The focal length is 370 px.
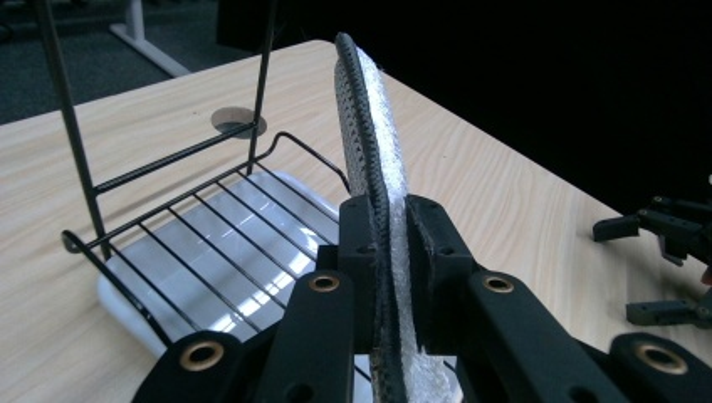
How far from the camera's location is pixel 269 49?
0.203 metres

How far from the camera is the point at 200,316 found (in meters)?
0.198

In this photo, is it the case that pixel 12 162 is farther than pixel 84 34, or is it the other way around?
pixel 84 34

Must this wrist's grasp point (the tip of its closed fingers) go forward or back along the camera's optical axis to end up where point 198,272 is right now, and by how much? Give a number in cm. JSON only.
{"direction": "forward", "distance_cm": 10.2}

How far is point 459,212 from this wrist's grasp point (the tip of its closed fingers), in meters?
0.248

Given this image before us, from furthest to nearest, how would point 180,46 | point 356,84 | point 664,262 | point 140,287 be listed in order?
point 180,46, point 664,262, point 140,287, point 356,84

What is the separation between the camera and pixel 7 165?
233 millimetres

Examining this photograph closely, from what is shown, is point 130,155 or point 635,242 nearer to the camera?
point 130,155

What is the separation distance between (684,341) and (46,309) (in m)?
0.469

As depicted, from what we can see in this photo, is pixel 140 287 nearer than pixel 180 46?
Yes

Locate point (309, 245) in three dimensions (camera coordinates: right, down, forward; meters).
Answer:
(-0.032, 0.031, 0.255)

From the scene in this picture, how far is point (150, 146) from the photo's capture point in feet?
0.925

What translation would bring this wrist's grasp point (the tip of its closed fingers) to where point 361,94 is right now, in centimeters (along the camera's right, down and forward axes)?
(-0.7, -4.7, 2.2)

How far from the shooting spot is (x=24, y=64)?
1.305 meters

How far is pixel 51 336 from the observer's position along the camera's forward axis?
17.7cm

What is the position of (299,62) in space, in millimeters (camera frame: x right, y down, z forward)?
(-70, -173, 454)

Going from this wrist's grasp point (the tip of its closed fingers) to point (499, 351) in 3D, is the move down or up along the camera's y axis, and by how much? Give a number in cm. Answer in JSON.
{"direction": "down", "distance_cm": 1.6}

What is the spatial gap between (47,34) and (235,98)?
0.819 ft

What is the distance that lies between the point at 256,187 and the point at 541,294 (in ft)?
0.813

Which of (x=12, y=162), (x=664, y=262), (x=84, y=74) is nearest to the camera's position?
(x=12, y=162)

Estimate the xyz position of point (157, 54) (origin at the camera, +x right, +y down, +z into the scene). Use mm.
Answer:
(-839, -621, 1525)

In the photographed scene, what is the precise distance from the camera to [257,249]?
0.787 ft

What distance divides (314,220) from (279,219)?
0.026m

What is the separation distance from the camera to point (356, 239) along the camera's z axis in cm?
8.4

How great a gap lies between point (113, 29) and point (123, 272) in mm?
1875

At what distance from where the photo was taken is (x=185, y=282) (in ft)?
0.680
